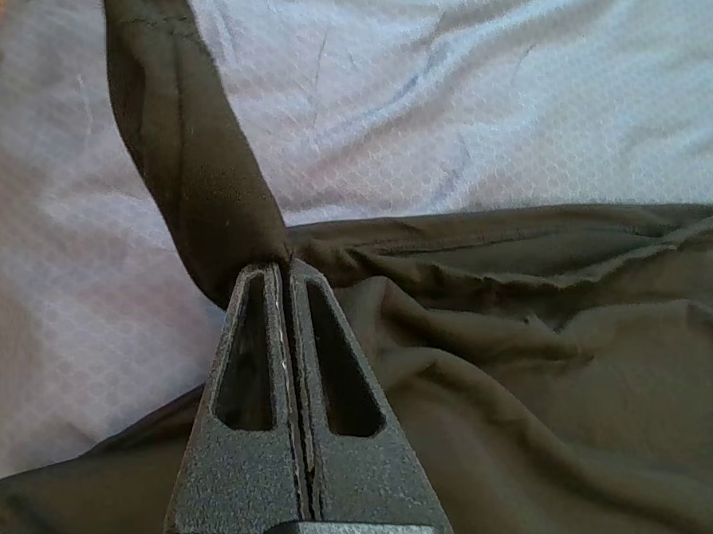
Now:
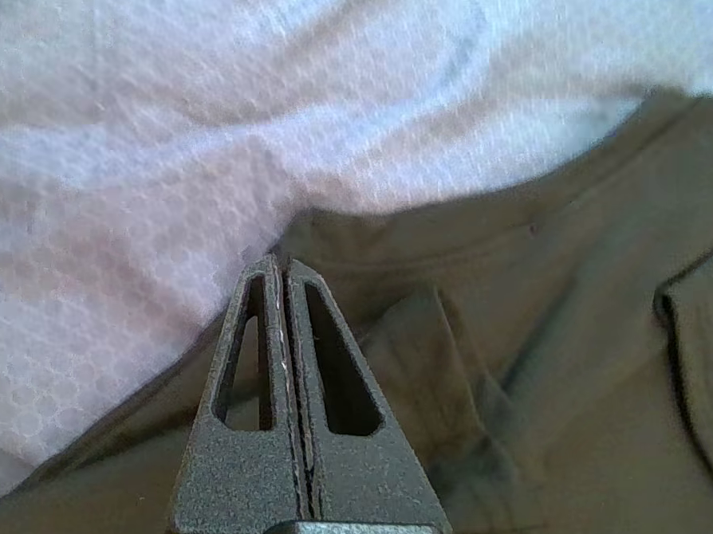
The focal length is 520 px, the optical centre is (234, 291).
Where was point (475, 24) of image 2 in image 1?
[462, 161]
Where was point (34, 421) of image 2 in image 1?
[102, 408]
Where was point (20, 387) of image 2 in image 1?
[95, 383]
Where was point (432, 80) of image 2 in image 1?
[425, 198]
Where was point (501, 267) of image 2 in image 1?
[458, 345]
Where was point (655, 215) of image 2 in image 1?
[580, 323]
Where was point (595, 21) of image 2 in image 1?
[554, 170]
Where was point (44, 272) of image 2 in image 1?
[124, 301]
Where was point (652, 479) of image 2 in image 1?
[558, 525]
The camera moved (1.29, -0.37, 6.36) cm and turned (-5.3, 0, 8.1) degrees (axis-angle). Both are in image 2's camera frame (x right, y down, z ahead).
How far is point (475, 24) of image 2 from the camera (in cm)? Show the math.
In image 1: (462, 161)
Lens distortion: small
Corrected for the turn = (462, 161) rotated by (5.3, 0, -8.1) degrees = (444, 76)
Shift in y = 76 − 24 = 52 px
Pixels from centre = 76 − 291 = -215 px
Depth = (focal length × move down − pixels from centre × move ahead) / shift = (520 × (-0.37) − (-215) × 6.36) / 52 = (-192.4 − (-1367.4)) / 52 = 1175 / 52 = 22.6 cm
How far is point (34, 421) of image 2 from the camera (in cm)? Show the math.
In image 1: (102, 408)
Lens distortion: small
Corrected for the turn = (102, 408) rotated by (5.3, 0, -8.1) degrees = (118, 376)
Shift in x = 118 − 34 = 84 px
Pixels from centre = 118 − 234 = -116 px
Depth = (focal length × move right − pixels from centre × move ahead) / shift = (520 × 1.29 − (-116) × 6.36) / 84 = (670.8 − (-737.76)) / 84 = 1408.56 / 84 = 16.8 cm
